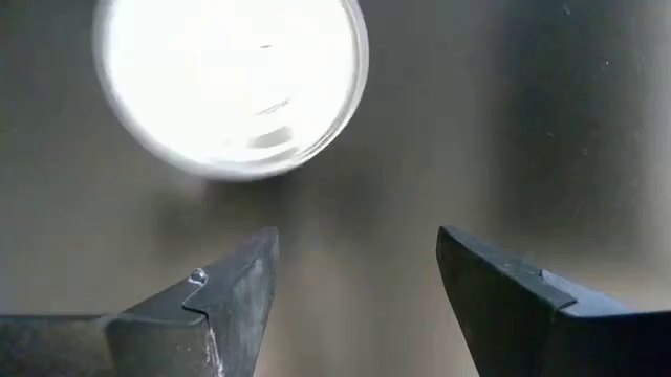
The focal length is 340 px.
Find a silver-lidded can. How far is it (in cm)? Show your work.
Position in the image: (234, 74)
Opposite edges: (105, 90), (363, 90)
Apparent size = 363 - 105 = 258 px
True size ≈ 11.3 cm
Depth = focal length × true size / apparent size = 340 × 11.3 / 258 = 14.9 cm
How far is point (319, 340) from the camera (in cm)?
16.9
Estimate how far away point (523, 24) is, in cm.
18.4
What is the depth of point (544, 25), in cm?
18.7
